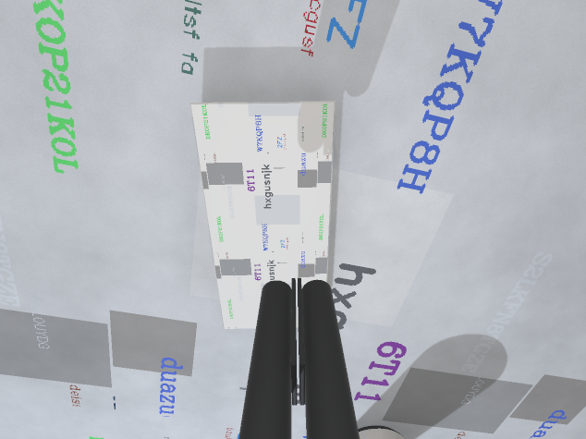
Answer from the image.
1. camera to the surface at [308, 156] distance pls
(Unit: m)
0.141 metres
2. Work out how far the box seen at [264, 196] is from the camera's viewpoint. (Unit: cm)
14.9 centimetres
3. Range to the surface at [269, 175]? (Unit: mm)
144 millimetres
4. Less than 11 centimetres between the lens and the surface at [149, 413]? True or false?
false
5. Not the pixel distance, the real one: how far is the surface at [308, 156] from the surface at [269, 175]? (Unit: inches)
0.9 inches
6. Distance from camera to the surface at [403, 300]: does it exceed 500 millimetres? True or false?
false
